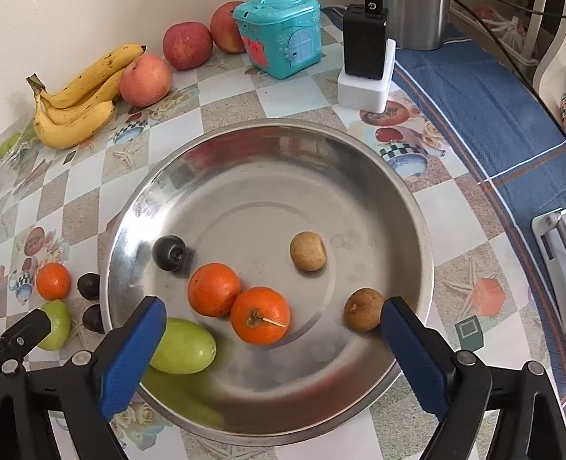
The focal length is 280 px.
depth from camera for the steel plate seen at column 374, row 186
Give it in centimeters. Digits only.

19.4

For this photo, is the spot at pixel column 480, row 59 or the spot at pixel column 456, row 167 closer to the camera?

spot at pixel column 456, row 167

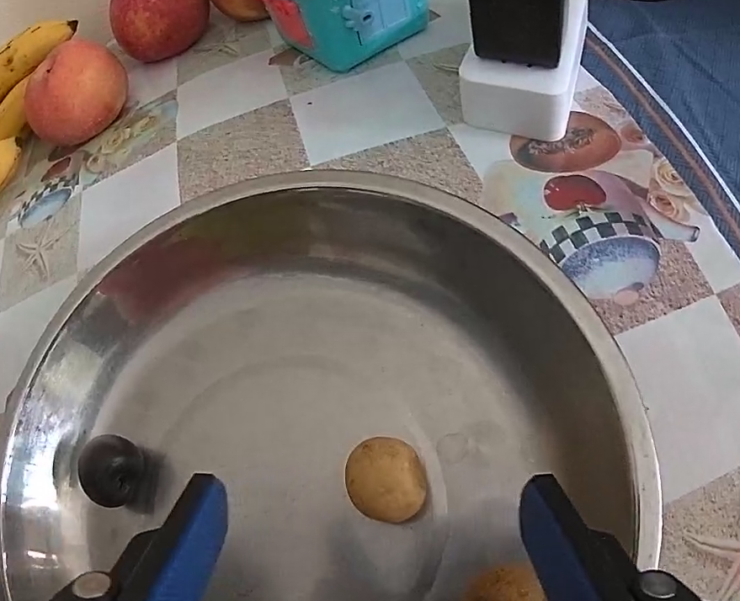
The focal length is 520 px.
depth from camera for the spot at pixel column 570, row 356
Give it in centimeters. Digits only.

14.4

